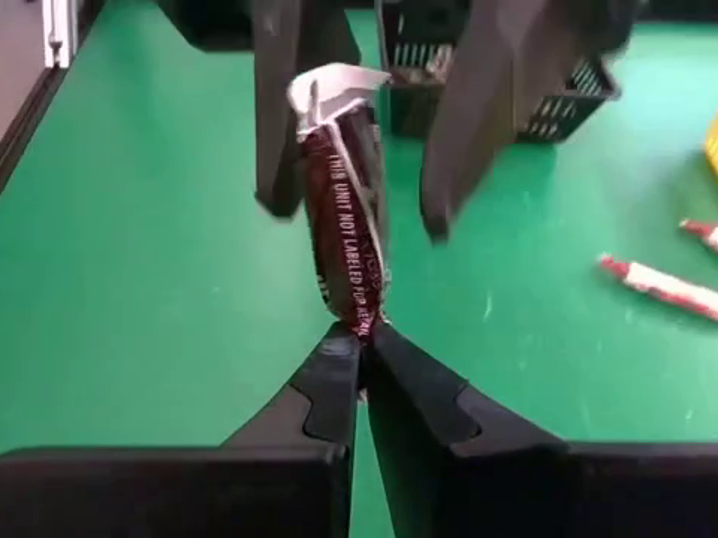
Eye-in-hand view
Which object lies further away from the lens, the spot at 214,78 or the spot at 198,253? The spot at 214,78.
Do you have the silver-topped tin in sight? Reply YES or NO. NO.
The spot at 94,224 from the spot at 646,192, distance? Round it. 0.37 m.
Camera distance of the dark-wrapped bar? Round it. 0.10 m.
